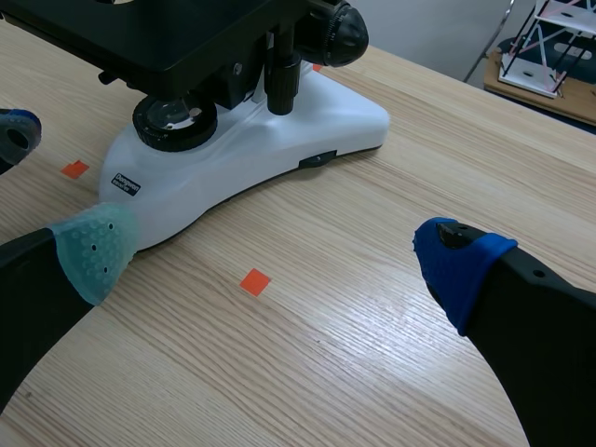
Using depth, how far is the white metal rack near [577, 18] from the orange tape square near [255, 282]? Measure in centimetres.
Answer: 110.8
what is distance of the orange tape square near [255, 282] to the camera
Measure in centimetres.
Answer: 30.7
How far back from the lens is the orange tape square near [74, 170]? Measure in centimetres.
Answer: 35.3
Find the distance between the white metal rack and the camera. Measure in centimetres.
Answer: 91.2
